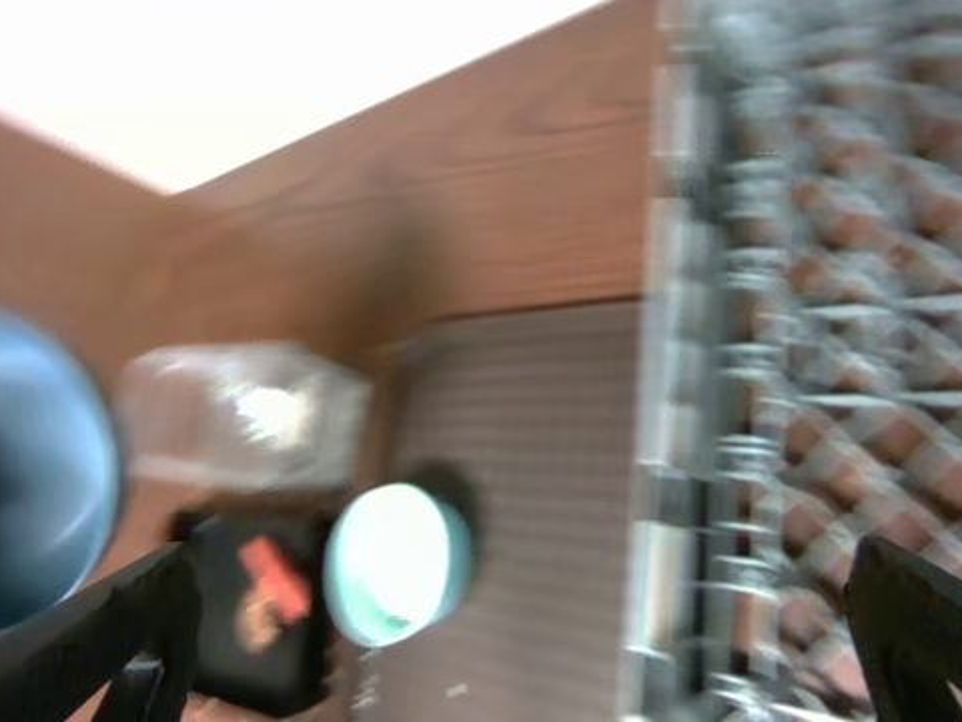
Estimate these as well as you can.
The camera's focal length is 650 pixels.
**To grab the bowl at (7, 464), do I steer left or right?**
left

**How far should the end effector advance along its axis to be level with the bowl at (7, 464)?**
258 mm

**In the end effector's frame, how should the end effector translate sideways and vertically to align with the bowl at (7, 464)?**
left 322 mm, then down 152 mm

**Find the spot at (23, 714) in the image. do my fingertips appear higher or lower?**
higher

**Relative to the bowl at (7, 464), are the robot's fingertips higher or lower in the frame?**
lower

